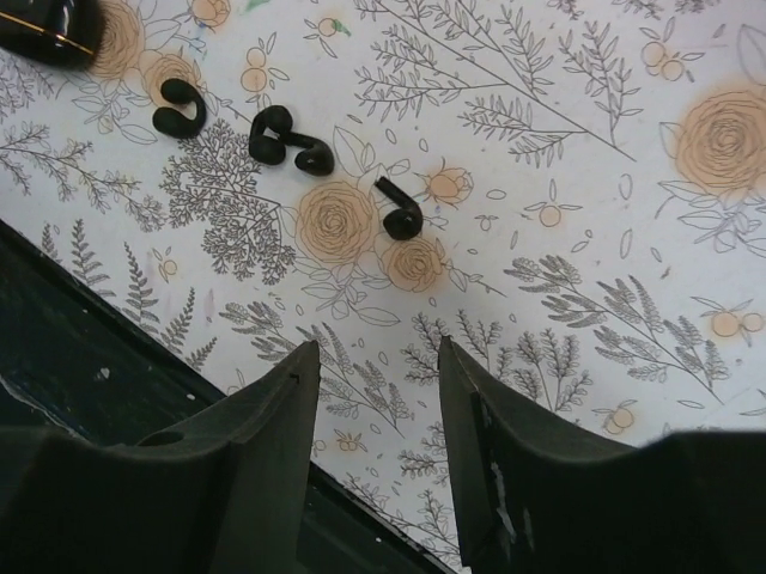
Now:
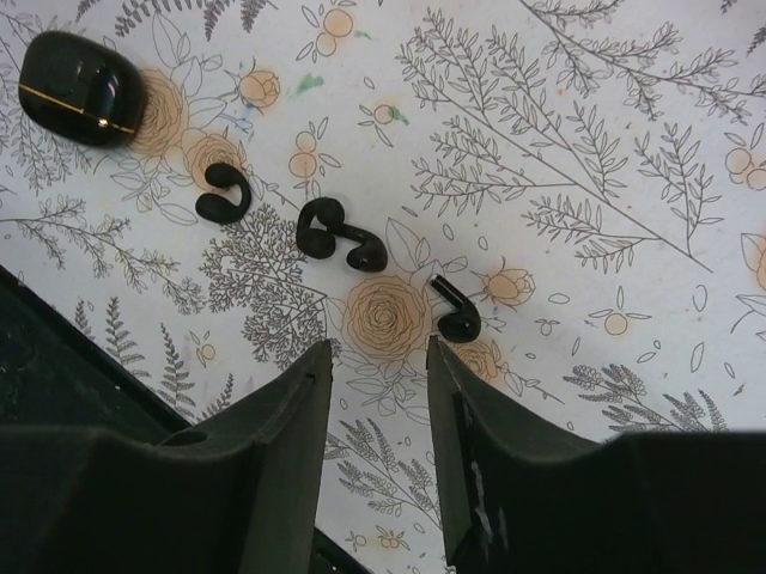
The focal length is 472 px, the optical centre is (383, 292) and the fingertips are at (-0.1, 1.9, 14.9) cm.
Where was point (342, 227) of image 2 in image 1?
[291, 135]
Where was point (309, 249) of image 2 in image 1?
[260, 153]
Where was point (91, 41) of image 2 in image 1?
out of view
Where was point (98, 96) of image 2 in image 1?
[56, 15]
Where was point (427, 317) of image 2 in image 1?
[375, 219]
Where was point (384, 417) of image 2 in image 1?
[338, 321]
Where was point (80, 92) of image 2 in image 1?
[39, 12]
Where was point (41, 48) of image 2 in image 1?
out of view
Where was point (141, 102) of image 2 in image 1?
[99, 26]
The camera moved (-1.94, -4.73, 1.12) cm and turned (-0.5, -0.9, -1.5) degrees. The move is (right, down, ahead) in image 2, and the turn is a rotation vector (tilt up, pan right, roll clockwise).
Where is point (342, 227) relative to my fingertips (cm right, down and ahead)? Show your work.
Match in image 1: (291, 135)
Lens distortion: small
Without the rotation = (291, 135) rotated by (0.5, 0.9, 1.5) degrees = (303, 129)
Disparity in y = 129 - 227 = -98 px
Pixels from centre = 129 - 292 = -163 px
Depth = (focal length * move down - pixels from centre * move ahead) / disparity = (472 * (-4.73) - (-163) * 1.12) / (-98) = (-2232.56 - (-182.56)) / (-98) = -2050 / (-98) = 20.9 cm
Right of the camera = (x - centre x) * depth / focal length = (342 - 383) * 20.9 / 472 = -1.8 cm
Down from the camera = (y - centre y) * depth / focal length = (227 - 292) * 20.9 / 472 = -2.9 cm
From the fingertips = (right, down, depth) - fingertips = (-1.8, -2.9, 20.9) - (-0.1, 1.9, 14.9) = (-1.7, -4.8, 6.0) cm
Between the fingers? no
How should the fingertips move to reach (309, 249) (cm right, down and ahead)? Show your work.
Match in image 1: (260, 153)
Lens distortion: small
Without the rotation = (260, 153) rotated by (0.5, 0.9, 1.5) degrees = (271, 146)
Disparity in y = 146 - 249 = -103 px
Pixels from centre = 146 - 292 = -146 px
Depth = (focal length * move down - pixels from centre * move ahead) / disparity = (472 * (-4.73) - (-146) * 1.12) / (-103) = (-2232.56 - (-163.52)) / (-103) = -2069.04 / (-103) = 20.1 cm
Right of the camera = (x - centre x) * depth / focal length = (309 - 383) * 20.1 / 472 = -3.2 cm
Down from the camera = (y - centre y) * depth / focal length = (249 - 292) * 20.1 / 472 = -1.8 cm
From the fingertips = (right, down, depth) - fingertips = (-3.2, -1.8, 20.1) - (-0.1, 1.9, 14.9) = (-3.1, -3.7, 5.2) cm
Between the fingers? no
